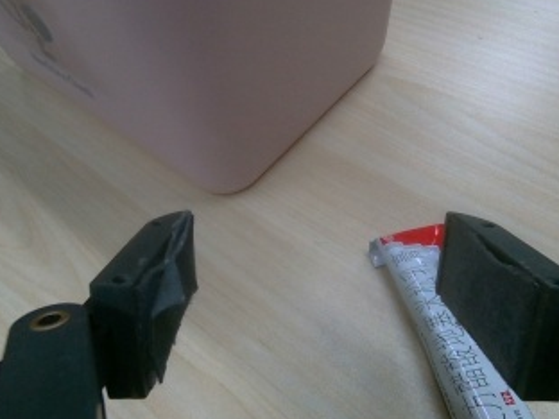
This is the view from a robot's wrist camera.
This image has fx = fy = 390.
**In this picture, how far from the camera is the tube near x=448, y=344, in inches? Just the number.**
5.0

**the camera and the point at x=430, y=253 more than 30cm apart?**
nope

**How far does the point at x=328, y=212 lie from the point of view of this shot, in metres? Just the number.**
0.179

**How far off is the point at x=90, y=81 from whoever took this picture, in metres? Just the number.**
0.180

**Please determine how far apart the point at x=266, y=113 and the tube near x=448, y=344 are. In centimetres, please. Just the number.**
11.1

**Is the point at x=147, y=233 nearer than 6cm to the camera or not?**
nope

